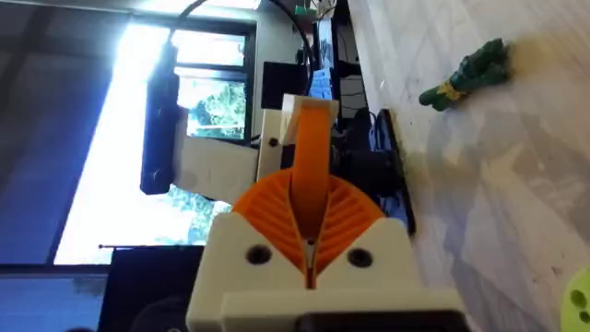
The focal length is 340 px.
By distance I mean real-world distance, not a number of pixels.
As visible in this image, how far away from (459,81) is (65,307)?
232.2cm

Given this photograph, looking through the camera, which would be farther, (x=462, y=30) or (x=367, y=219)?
(x=462, y=30)

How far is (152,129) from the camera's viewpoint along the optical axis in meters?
0.33

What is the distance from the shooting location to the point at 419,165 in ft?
1.33

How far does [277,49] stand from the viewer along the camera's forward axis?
2.88 meters

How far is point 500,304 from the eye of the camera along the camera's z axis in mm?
271

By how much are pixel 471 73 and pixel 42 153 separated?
2588mm

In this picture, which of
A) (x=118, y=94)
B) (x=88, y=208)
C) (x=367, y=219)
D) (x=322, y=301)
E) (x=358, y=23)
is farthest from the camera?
(x=118, y=94)

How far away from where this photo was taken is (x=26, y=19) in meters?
2.49

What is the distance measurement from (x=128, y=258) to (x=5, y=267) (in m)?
0.80

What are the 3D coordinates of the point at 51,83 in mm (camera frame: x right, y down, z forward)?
(-1727, -543, 2345)

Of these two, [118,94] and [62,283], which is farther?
[118,94]

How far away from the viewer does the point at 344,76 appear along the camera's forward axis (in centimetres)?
88.2

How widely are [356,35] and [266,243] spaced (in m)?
0.66

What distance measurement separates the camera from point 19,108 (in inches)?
87.96

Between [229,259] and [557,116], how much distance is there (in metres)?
0.23

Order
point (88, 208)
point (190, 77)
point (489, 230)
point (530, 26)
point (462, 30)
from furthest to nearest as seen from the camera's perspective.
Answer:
point (190, 77)
point (88, 208)
point (462, 30)
point (489, 230)
point (530, 26)

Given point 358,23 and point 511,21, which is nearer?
point 511,21

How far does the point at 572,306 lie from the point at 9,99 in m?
2.97

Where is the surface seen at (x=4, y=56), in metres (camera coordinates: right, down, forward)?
(-2.056, -0.730, 2.349)

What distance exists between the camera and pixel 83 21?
258.7 centimetres

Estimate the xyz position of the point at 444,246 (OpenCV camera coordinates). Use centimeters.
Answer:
(15.1, 8.9, 35.0)

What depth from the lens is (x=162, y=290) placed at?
65.33 inches
